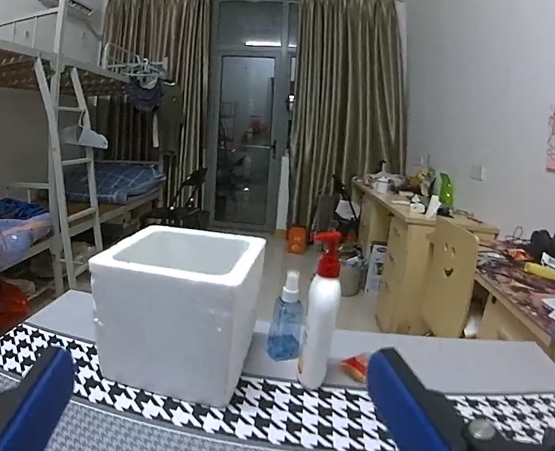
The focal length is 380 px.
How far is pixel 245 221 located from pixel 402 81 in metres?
2.331

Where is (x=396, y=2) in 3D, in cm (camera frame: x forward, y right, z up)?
(351.5, 140.1, 243.7)

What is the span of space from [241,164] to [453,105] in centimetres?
235.7

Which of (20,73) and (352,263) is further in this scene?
(352,263)

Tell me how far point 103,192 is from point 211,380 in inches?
119.34

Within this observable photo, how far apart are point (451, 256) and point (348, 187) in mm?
2690

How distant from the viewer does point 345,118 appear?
378.9 cm

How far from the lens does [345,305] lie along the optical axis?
8.350 feet

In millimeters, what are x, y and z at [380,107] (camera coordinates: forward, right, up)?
(3734, 1104, 1223)

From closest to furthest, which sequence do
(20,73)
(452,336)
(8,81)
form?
(452,336) < (20,73) < (8,81)

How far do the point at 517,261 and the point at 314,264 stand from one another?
7.298 feet

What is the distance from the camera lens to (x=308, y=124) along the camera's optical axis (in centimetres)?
380.9

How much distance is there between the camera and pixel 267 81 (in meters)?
3.920

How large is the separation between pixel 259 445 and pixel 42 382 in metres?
0.329

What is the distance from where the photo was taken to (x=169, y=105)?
137.17 inches

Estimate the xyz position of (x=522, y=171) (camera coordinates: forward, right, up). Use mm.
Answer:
(1633, 1267, 287)

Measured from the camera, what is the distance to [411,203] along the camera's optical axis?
2.128m

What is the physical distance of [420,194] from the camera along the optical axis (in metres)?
2.824

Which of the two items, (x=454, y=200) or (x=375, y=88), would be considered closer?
(x=454, y=200)

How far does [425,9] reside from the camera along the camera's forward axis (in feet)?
9.609

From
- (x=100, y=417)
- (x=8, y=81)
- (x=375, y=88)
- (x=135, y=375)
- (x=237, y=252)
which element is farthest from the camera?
(x=375, y=88)

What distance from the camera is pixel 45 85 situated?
1561 millimetres

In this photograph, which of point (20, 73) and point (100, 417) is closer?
point (100, 417)
